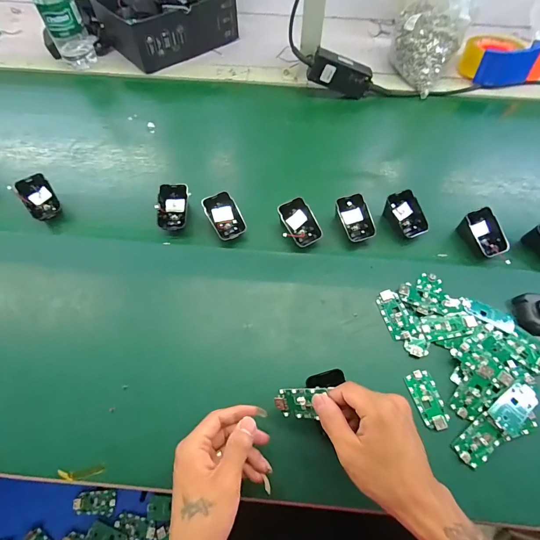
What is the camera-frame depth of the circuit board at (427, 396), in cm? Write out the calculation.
Opposite edges: (414, 370), (441, 431)
Actual size across the view ≈ 7.7 cm
Size in the image = √((441 - 414)² + (431 - 370)²) = 67 px
Focal length ≈ 340 px
Distance = focal length × actual size / size in the image = 340 × 7.7 / 67 = 39.1 cm
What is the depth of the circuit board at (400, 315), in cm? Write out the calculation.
Opposite edges: (386, 289), (409, 337)
Actual size across the view ≈ 6.8 cm
Size in the image = √((409 - 386)² + (337 - 289)²) = 53 px
Distance = focal length × actual size / size in the image = 340 × 6.8 / 53 = 43.6 cm
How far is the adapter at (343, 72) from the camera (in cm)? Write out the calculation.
Opposite edges: (312, 63), (369, 87)
Actual size across the view ≈ 11.6 cm
Size in the image = √((369 - 312)² + (87 - 63)²) = 62 px
Distance = focal length × actual size / size in the image = 340 × 11.6 / 62 = 63.6 cm
